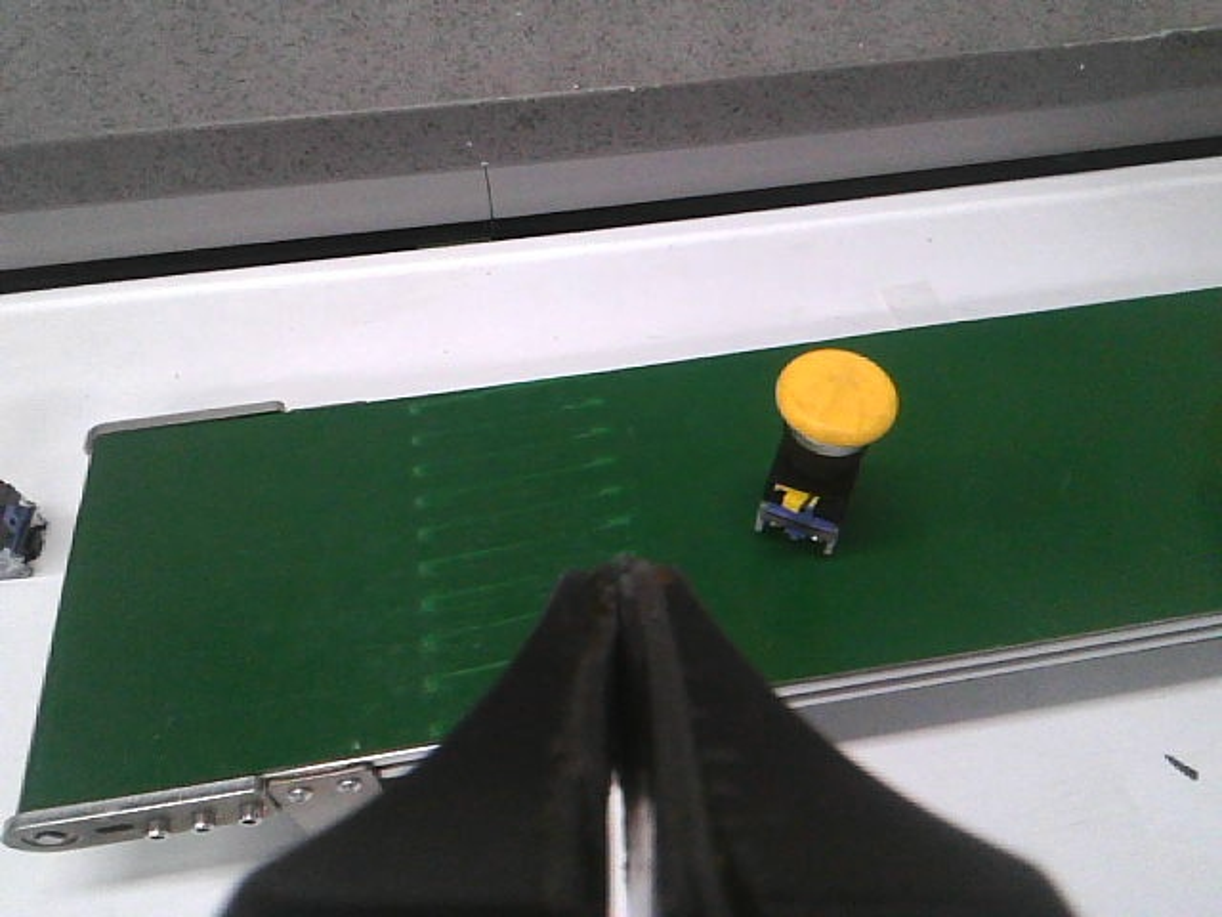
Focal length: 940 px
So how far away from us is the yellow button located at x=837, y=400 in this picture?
It's 30.9cm away.
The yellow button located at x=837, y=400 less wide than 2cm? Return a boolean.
false
